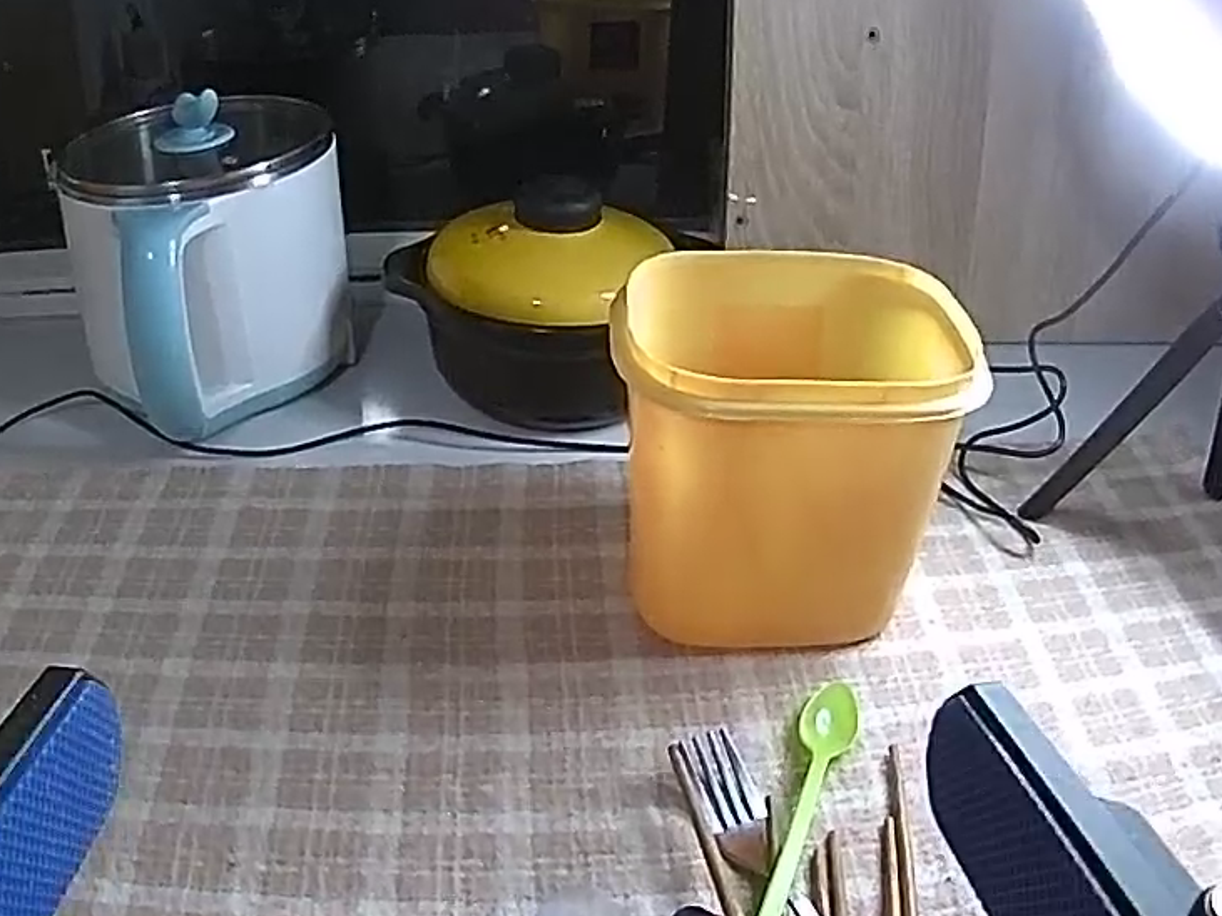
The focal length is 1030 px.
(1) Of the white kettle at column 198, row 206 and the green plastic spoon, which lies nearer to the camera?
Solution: Closer: the green plastic spoon
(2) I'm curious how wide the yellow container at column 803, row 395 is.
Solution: Around 12.5 centimeters, I'd say.
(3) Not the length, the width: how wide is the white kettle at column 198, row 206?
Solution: Approximately 15.8 centimeters.
